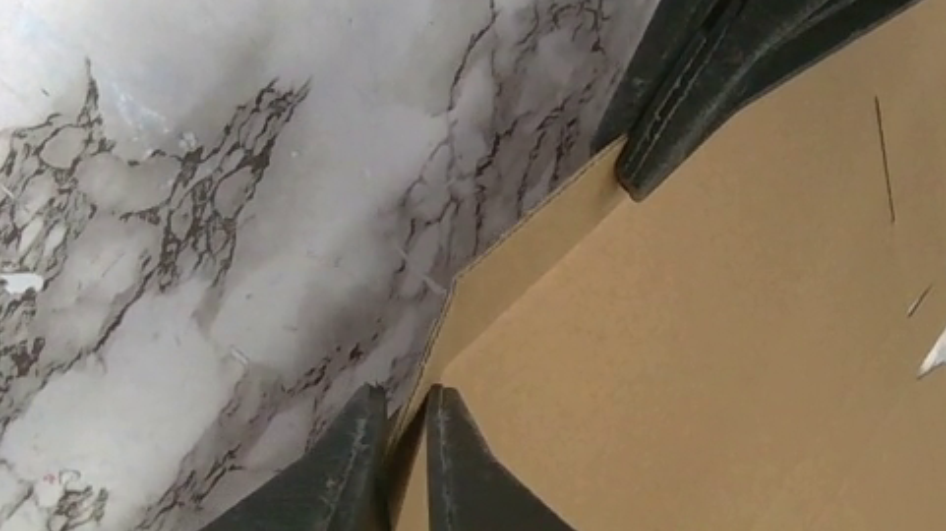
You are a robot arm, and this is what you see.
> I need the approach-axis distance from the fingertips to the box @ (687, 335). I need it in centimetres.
6.1
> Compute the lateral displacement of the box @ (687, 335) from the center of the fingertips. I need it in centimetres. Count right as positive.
7.4
